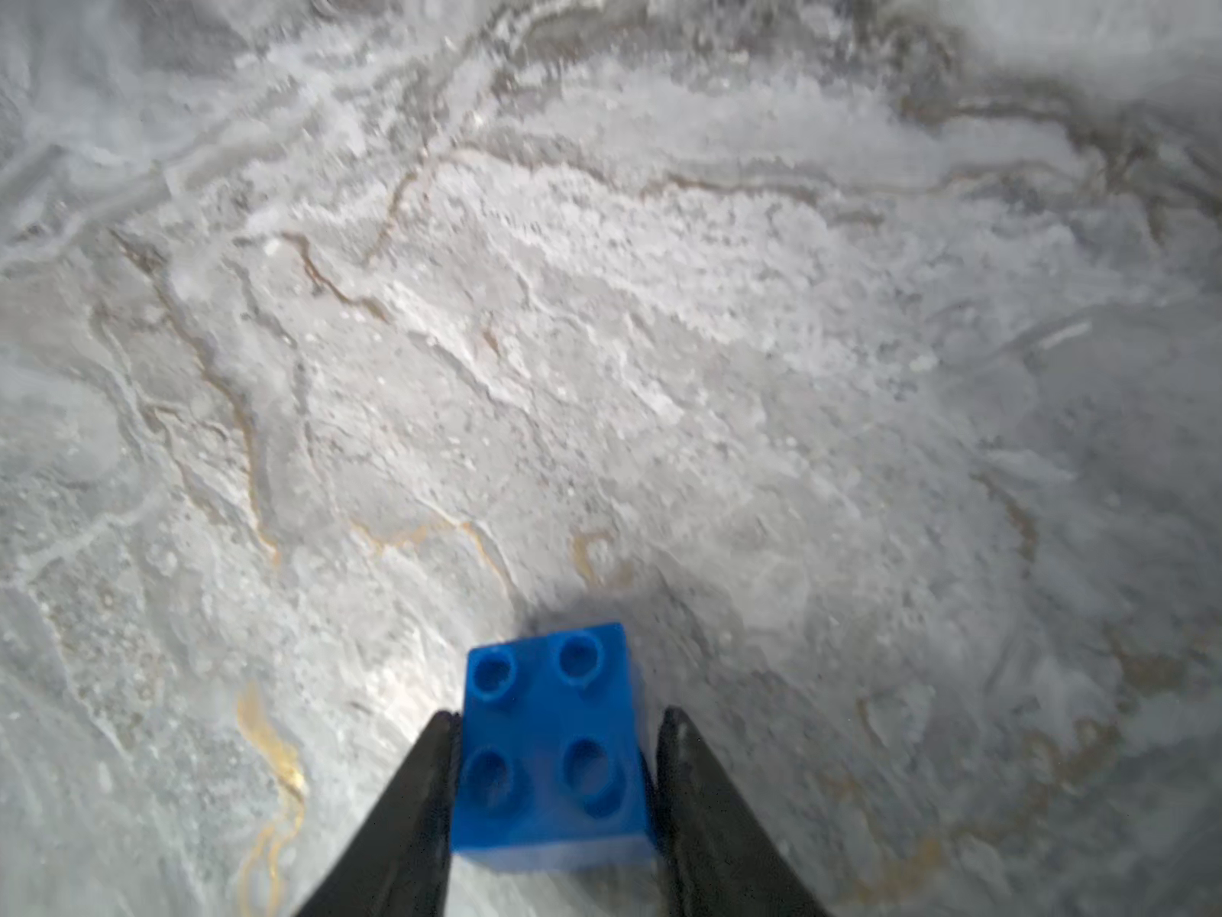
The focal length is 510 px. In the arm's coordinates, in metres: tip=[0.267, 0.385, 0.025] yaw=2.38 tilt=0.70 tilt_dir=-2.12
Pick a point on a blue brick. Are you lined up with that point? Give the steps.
Blue brick: at (550, 794)
Spot straight below the gripper: (565, 741)
Gap right in the image ~ 0.001 m
Gap up in the image ~ -0.004 m
Image right, in the arm's axes = (cos(yaw), sin(yaw)) = (cos(2.38), sin(2.38)) = (-0.724, 0.690)
Image up, in the arm's axes = (-sin(yaw), cos(yaw)) = (-0.690, -0.724)
Move = gap right * image right + gap up * image up = 0.001 * (-0.724, 0.690) + (-0.004) * (-0.690, -0.724) = (0.002, 0.004) m
New position = tip + move = (0.267, 0.385) + (0.002, 0.004) = (0.269, 0.389) m
Distance to move = sqrt(0.002**2 + 0.004**2) = 0.004 m
Lined up (within 0.02 m)? 0.004 < 0.02, so yes
